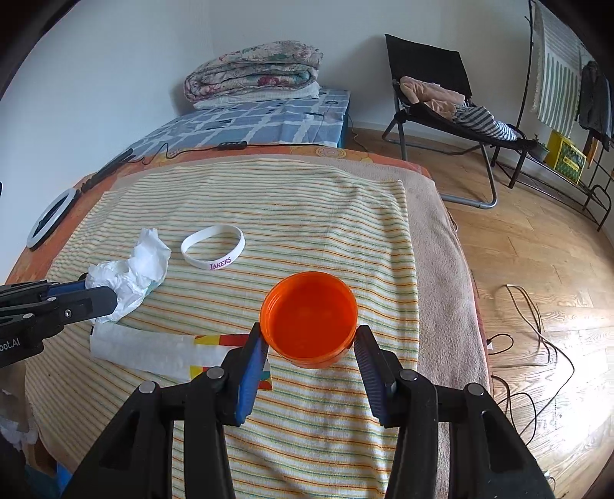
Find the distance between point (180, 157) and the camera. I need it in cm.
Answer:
about 44 cm
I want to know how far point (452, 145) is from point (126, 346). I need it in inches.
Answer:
about 73 in
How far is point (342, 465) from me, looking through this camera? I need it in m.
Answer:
about 0.11 m
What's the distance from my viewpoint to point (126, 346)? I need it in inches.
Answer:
about 6 in
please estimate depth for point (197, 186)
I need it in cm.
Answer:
about 31 cm
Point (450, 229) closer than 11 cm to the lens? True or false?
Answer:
false
